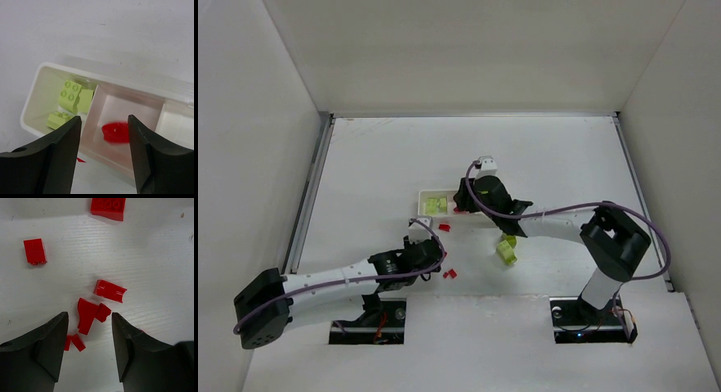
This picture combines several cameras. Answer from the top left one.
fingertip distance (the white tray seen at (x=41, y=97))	5 inches
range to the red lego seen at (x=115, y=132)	8 inches
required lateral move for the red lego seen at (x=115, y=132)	right
